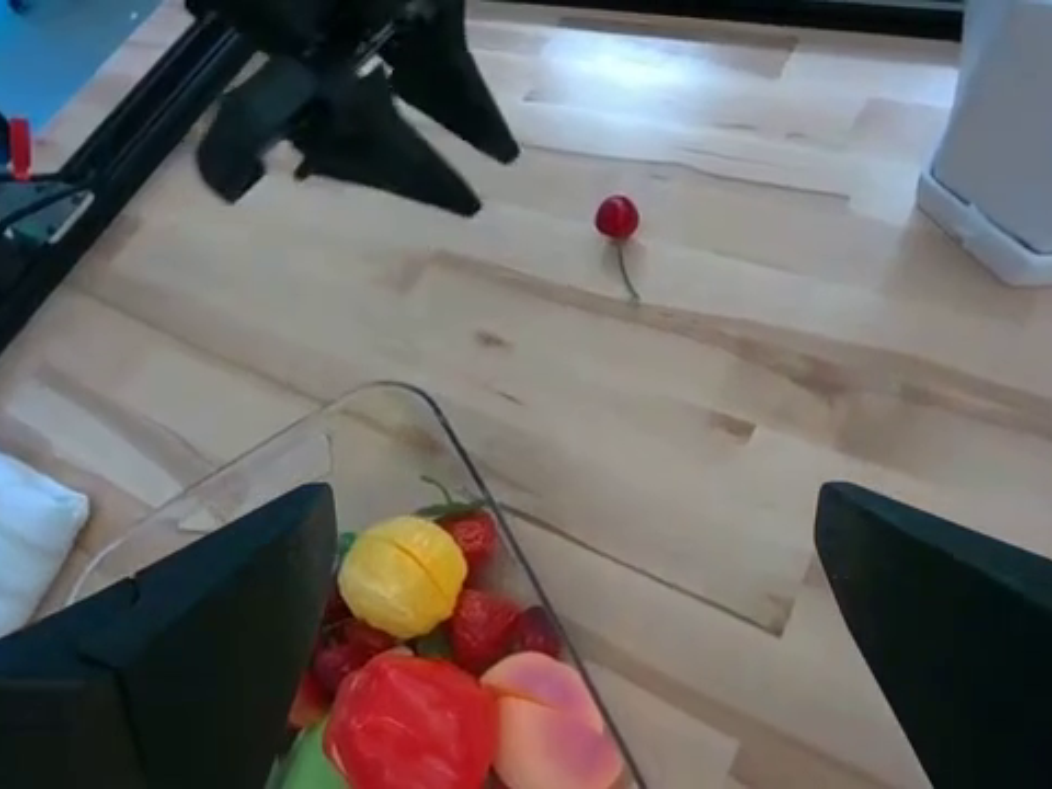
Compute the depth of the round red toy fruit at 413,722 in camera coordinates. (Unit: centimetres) 24.5
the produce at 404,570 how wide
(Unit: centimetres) 4.7
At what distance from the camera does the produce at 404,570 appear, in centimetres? 28.6
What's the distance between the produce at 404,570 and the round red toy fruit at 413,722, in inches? 2.3
